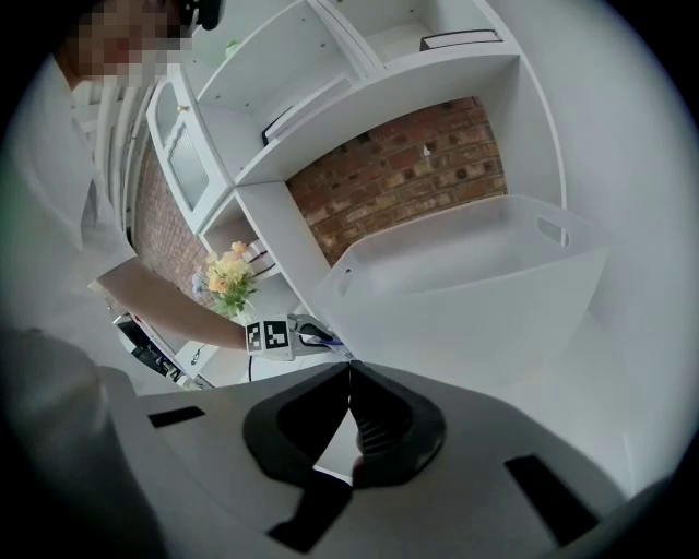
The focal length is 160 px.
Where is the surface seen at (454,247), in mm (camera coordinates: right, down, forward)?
(241, -81, 341)

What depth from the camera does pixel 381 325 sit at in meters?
0.17

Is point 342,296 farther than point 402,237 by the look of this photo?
No

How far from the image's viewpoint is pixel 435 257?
14.55 inches

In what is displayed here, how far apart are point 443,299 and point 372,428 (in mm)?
111

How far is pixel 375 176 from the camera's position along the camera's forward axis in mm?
518

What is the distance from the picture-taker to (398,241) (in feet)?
1.20

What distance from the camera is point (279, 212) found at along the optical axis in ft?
1.55

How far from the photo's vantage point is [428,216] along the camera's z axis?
31.0 cm

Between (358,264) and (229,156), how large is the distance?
0.47 metres

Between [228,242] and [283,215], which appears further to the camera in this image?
[228,242]

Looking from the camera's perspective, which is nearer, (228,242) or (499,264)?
(499,264)

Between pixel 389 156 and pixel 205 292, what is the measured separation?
74.8cm

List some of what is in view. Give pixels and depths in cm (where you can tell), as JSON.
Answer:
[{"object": "brick wall", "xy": [404, 174], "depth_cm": 48.8}, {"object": "box", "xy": [470, 283]}]

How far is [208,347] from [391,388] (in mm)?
1439

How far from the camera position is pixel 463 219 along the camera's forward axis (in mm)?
296

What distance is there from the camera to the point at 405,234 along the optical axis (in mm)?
348

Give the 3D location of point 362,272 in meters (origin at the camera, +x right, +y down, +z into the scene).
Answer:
(0.026, -0.023, 0.379)
